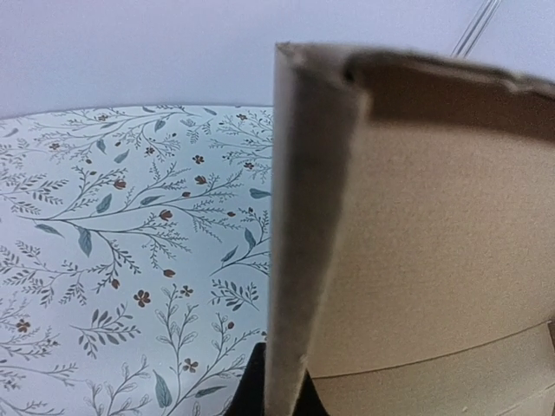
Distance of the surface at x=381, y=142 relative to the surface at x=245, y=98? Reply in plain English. approx 485 mm
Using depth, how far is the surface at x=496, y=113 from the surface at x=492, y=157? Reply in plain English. Approximately 17 mm.
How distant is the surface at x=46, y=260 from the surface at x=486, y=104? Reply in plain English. It's about 360 mm.
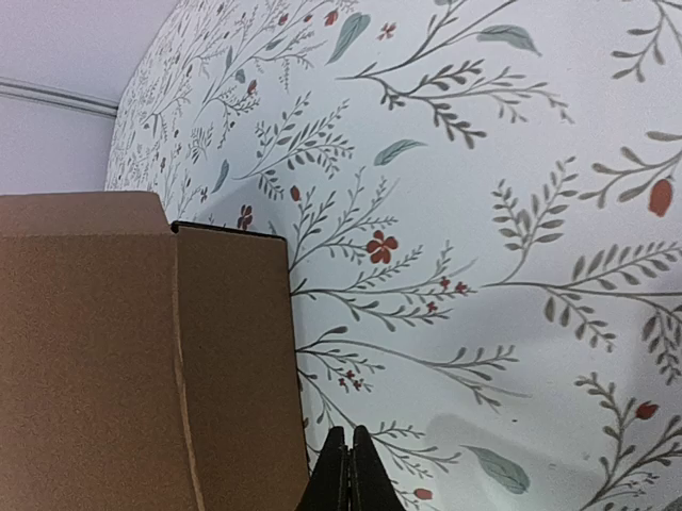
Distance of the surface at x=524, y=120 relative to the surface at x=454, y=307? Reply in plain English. approx 68 mm
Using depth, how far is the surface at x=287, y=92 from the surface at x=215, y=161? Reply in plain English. Approximately 86 mm.
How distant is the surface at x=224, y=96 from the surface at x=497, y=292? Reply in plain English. It's about 245 mm.
